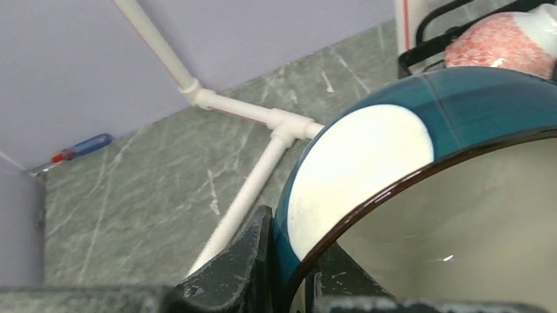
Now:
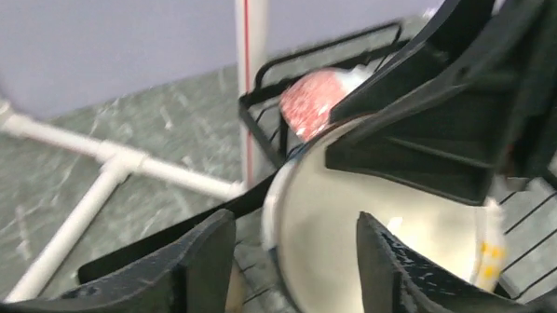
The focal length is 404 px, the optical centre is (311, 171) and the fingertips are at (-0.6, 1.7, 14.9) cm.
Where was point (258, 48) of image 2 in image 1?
out of view
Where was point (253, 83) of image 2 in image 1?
[414, 38]
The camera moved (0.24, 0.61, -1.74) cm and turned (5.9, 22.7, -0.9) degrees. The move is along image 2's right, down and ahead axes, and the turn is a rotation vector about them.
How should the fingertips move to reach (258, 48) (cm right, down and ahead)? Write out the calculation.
Same point in image 1: out of view, so can't triangulate
Depth ~ 33.1 cm
Right of the camera = (x - centre x) * depth / focal length = (258 - 311) * 33.1 / 404 = -4.3 cm
Down from the camera = (y - centre y) * depth / focal length = (48 - 171) * 33.1 / 404 = -10.1 cm
Offset = (right, down, depth) - fingertips = (-4.3, -10.1, 33.1) - (-0.6, 1.7, 14.9) = (-3.7, -11.8, 18.2) cm
Would closing now pinch that exact spot? no
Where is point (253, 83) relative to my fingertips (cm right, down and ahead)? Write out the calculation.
Same point in image 1: (414, 38)
Lens distortion: small
With the camera's turn undone = (414, 38) rotated by (-5.9, -22.7, 0.9) degrees = (252, 86)
Parallax in y = 86 - 83 = 3 px, too small to triangulate
Depth ~ 35.4 cm
Right of the camera = (x - centre x) * depth / focal length = (253 - 311) * 35.4 / 404 = -5.1 cm
Down from the camera = (y - centre y) * depth / focal length = (83 - 171) * 35.4 / 404 = -7.7 cm
Offset = (right, down, depth) - fingertips = (-5.1, -7.7, 35.4) - (-0.6, 1.7, 14.9) = (-4.5, -9.4, 20.5) cm
Would closing now pinch that exact spot? no
